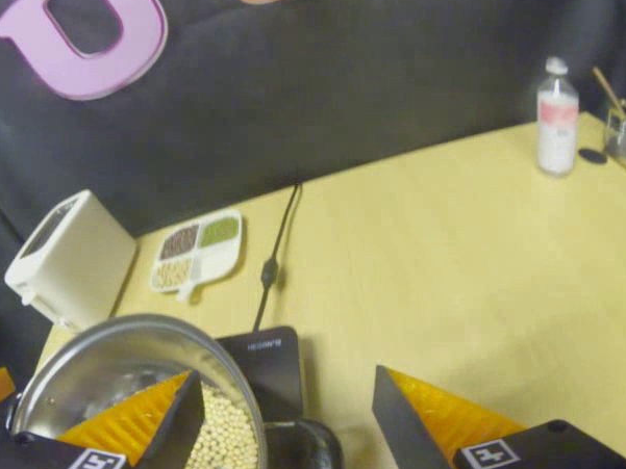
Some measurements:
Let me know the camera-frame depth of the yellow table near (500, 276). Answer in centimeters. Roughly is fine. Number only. 32
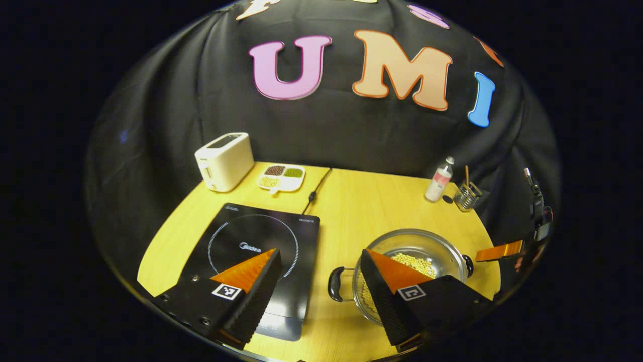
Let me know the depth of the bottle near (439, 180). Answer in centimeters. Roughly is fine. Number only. 41
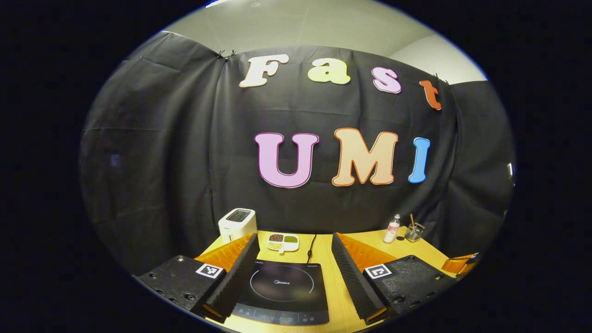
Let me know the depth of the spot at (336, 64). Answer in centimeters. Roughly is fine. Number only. 60
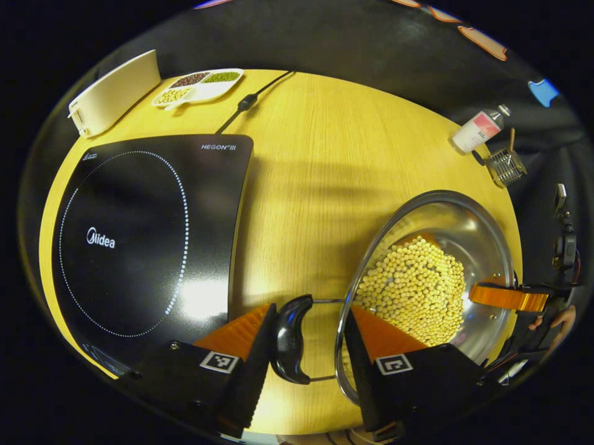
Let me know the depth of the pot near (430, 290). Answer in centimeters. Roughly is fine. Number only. 18
